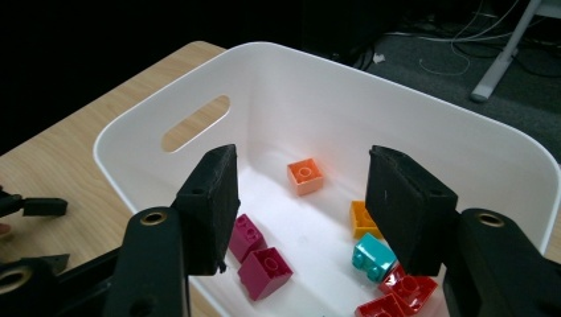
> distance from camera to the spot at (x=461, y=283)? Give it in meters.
0.067 meters.
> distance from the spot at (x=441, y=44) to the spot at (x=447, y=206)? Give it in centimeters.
194.5 centimeters.
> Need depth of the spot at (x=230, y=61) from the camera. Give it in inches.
10.7 inches.
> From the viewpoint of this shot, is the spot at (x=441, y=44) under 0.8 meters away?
Nope.
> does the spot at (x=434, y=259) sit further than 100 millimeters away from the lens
Nope.
